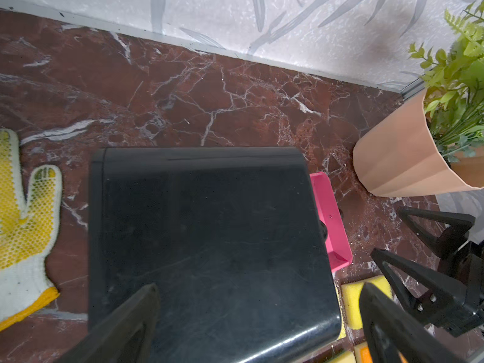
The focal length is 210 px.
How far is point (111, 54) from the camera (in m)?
0.356
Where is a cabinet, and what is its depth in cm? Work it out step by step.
Pixel: (207, 237)
Endpoints: (89, 255), (327, 255)
Size in pixels = 327 − 89 = 238 px
Physical size ≈ 18.9 cm
Distance = focal length × physical size ÷ size in pixels = 210 × 18.9 ÷ 238 = 16.7 cm
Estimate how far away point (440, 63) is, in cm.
37.3
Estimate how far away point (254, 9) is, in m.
0.413
